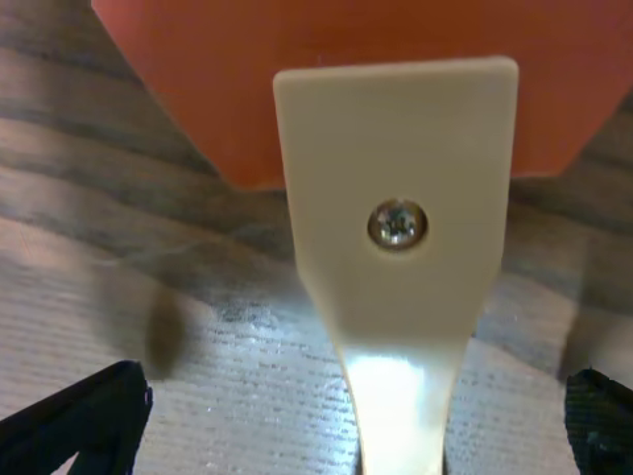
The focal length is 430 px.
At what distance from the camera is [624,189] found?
0.253 feet

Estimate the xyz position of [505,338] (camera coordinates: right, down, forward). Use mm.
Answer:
(43, 23, 93)

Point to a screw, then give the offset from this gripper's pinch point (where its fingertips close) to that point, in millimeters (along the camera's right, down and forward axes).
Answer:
(396, 224), offset (4, -36, -27)

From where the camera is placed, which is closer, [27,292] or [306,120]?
[306,120]

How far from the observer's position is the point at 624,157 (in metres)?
0.075

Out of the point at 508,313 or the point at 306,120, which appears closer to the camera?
the point at 306,120

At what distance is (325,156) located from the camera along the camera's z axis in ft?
0.208

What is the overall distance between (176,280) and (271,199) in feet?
0.094

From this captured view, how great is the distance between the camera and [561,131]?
6.2cm

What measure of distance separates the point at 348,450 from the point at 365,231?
7.0cm

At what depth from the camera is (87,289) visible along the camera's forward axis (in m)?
0.098

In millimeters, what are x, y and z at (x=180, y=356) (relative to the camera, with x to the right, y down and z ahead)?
(-32, 28, 103)

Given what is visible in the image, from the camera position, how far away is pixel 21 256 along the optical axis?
97 millimetres

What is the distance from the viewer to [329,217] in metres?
0.067

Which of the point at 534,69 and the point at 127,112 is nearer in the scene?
the point at 534,69

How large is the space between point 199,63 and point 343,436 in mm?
91

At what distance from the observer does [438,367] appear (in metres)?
0.078

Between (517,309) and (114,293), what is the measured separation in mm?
88
